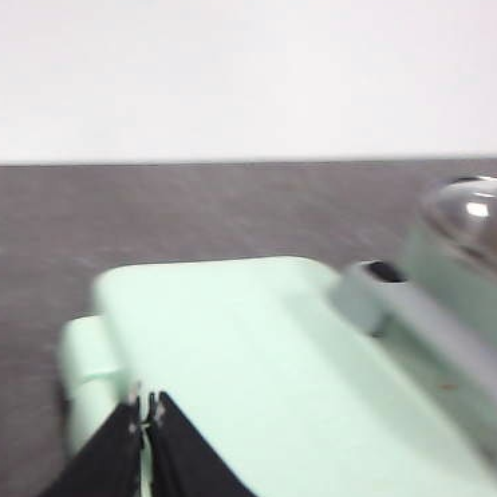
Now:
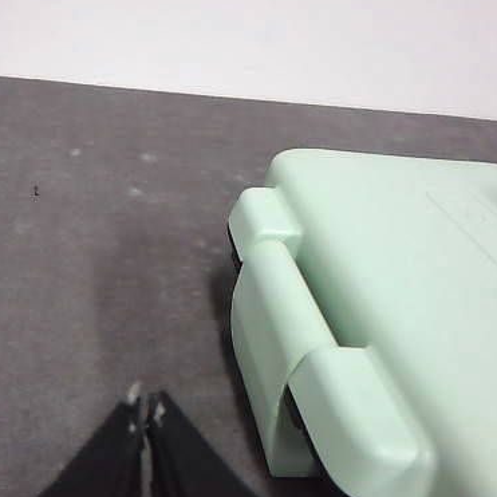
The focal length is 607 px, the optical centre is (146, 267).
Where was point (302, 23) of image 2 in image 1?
[132, 92]
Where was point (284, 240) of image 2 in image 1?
[106, 378]
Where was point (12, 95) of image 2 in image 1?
out of view
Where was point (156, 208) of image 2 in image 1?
[3, 311]
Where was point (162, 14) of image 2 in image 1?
out of view
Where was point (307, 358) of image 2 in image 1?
out of view
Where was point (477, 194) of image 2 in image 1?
[272, 299]
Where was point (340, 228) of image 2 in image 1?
[152, 365]
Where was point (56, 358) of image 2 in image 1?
out of view
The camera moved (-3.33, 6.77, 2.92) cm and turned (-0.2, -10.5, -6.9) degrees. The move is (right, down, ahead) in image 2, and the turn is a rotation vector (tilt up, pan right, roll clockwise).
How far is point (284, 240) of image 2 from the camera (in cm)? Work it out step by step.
Same point in image 1: (106, 378)
Lens distortion: small
With the camera's turn undone = (106, 378) rotated by (0.2, 10.5, 6.9) degrees = (204, 377)
Disparity in y = 377 - 240 = 137 px
Pixels from centre = 377 - 267 = 110 px
Depth = (focal length * move down - pixels from centre * move ahead) / disparity = (607 * 6.77 - 110 * 2.92) / 137 = (4109.39 - 321.2) / 137 = 3788.19 / 137 = 27.7 cm
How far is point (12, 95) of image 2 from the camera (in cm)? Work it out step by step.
Same point in image 1: out of view, so can't triangulate
Depth ≈ 62.2 cm
